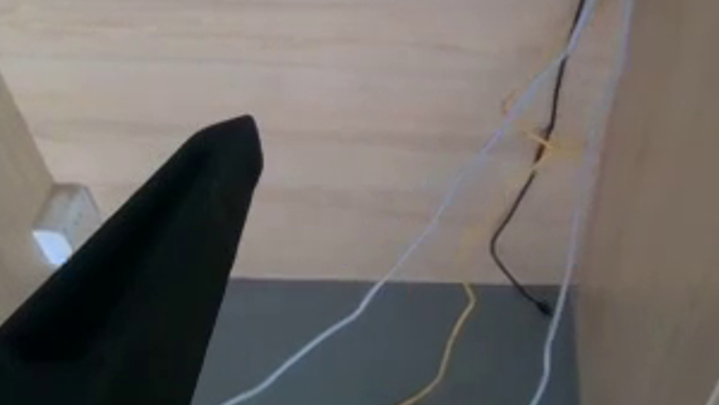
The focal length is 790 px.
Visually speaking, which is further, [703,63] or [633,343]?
[633,343]

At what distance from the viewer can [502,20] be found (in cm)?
88.4

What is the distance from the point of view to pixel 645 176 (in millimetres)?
757

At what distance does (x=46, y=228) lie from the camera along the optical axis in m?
1.118

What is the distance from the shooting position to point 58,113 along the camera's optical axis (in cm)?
108.1

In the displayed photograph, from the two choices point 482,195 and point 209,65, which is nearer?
point 209,65

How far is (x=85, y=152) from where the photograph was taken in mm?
1130

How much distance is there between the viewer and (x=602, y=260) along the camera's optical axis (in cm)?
97.2

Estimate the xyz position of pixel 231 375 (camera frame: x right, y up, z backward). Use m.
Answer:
(-0.171, -0.246, -1.207)

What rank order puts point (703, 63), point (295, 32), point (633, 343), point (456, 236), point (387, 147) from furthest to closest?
point (456, 236) → point (387, 147) → point (295, 32) → point (633, 343) → point (703, 63)

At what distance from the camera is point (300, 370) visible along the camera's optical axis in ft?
3.912

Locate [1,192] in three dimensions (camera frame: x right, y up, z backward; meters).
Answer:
(-0.410, 0.012, -1.051)

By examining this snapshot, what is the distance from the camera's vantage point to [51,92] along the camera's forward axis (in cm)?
105.7

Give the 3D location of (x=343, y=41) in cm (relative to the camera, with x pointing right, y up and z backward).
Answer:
(-1.3, 18.1, -93.8)

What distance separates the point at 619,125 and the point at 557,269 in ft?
1.141

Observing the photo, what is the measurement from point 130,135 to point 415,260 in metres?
0.429

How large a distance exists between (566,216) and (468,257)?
175mm

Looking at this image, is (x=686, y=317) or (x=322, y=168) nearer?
(x=686, y=317)

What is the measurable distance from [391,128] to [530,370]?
16.05 inches

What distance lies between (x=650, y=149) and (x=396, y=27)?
0.324 m

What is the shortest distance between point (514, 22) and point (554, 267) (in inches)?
17.36

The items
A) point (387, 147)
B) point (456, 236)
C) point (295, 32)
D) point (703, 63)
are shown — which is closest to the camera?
point (703, 63)

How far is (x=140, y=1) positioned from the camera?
0.937 m
